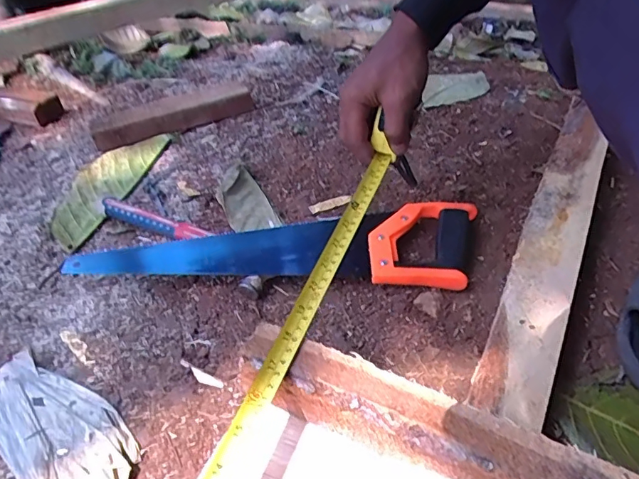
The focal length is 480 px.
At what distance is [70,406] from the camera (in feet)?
1.471

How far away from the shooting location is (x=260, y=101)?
0.868 meters

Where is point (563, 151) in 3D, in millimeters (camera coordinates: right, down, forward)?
(309, -112, 613)

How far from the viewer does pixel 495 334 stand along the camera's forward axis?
0.438 metres

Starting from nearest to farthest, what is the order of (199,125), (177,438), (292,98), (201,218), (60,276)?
1. (177,438)
2. (60,276)
3. (201,218)
4. (199,125)
5. (292,98)

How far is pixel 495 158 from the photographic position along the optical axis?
703 mm

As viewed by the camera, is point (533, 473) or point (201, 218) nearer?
point (533, 473)

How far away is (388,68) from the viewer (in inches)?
18.22

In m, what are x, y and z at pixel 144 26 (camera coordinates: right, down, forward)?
(-0.453, -0.550, 1.247)

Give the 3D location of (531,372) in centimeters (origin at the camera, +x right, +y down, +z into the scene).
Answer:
(17.9, 11.2, 40.6)

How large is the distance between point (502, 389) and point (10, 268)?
570 millimetres

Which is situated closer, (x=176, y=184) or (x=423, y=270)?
(x=423, y=270)

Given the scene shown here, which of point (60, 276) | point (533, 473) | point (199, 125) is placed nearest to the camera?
point (533, 473)

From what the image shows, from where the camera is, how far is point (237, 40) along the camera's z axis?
1284 millimetres

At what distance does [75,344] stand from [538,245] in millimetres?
495

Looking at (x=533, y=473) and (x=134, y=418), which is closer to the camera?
(x=533, y=473)

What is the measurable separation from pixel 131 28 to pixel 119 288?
0.908m

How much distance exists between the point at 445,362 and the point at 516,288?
101 mm

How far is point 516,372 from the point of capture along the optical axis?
0.408 m

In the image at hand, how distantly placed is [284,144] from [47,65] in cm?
57.0

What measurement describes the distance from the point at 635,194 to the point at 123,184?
69.1 centimetres

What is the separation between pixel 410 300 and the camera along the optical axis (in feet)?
1.695

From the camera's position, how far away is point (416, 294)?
52.1 centimetres
